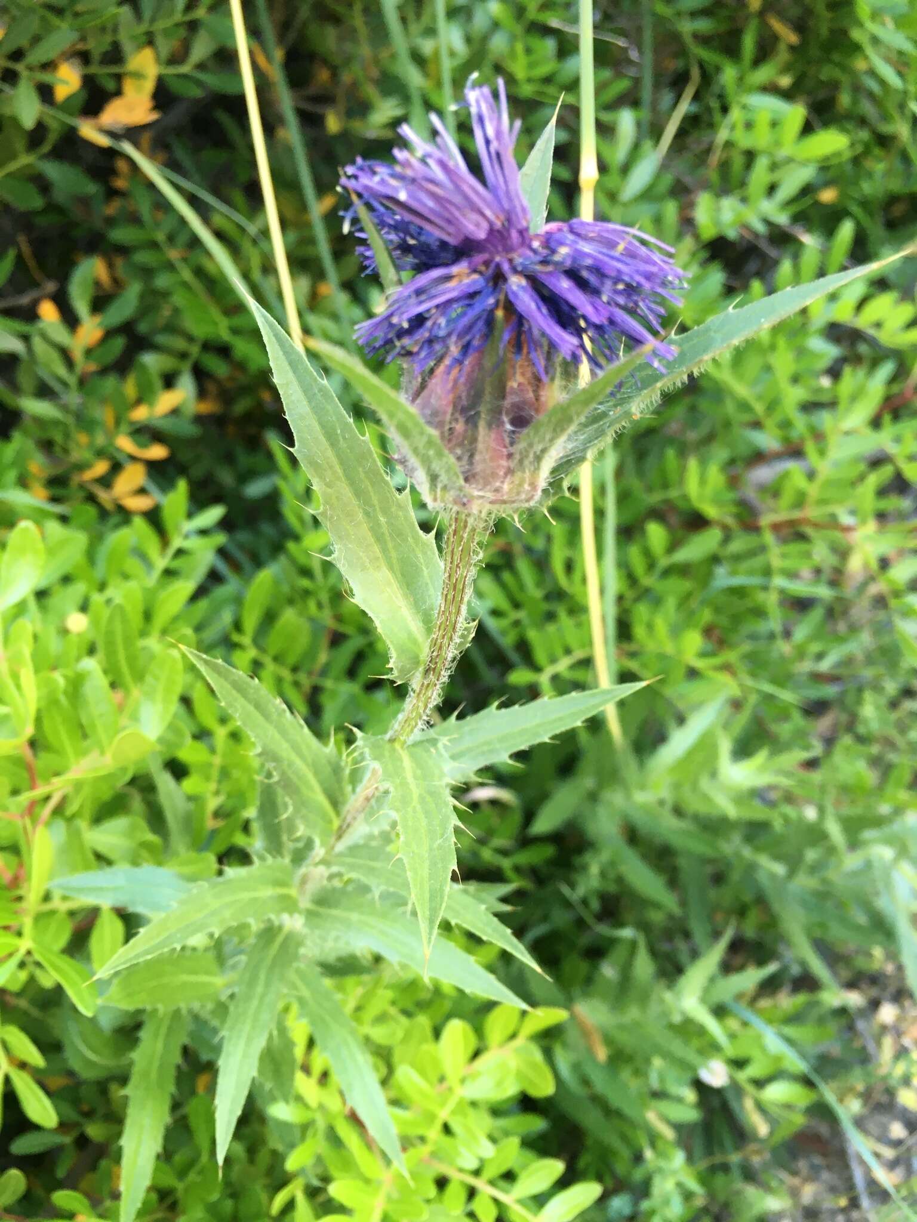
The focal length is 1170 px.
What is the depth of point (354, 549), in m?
0.140
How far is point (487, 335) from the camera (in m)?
0.120
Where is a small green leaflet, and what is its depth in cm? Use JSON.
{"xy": [359, 507], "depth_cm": 13.9}
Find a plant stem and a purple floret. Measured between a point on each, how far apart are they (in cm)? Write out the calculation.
Plant stem: at (445, 621), depth ≈ 13.6 cm
Purple floret: at (500, 259), depth ≈ 11.8 cm
Offset in the image plane ≈ 3.7 cm
Depth offset = 13.6 − 11.8 = 1.8 cm
Total distance = √(offset in the image plane² + depth offset²) = √(3.7² + 1.8²) = 4.1 cm
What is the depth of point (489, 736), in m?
0.159
